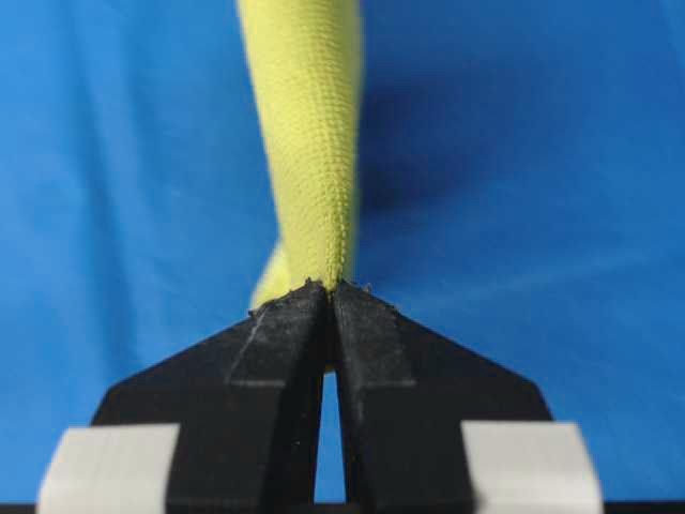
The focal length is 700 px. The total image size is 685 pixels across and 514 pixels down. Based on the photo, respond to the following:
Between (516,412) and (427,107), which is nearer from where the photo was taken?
(516,412)

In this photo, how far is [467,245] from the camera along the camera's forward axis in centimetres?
31.1

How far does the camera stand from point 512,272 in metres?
0.308

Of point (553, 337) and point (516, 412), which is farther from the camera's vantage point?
point (553, 337)

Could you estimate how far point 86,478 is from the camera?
6.5cm

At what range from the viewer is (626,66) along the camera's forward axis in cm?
32.0

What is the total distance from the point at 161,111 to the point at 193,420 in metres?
0.278

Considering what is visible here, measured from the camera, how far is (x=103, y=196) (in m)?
0.321

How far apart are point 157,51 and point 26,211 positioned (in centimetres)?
9.7

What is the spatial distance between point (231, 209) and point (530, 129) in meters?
0.141

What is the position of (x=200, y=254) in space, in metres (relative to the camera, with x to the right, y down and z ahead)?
(-0.062, -0.006, 0.314)

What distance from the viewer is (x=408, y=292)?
0.308 meters

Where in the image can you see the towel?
[305,140]

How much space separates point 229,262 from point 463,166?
0.115m

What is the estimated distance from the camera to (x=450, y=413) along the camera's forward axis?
7.5 centimetres

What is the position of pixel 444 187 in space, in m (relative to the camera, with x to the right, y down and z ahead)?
(0.048, -0.036, 0.315)

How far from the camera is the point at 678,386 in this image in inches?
11.66
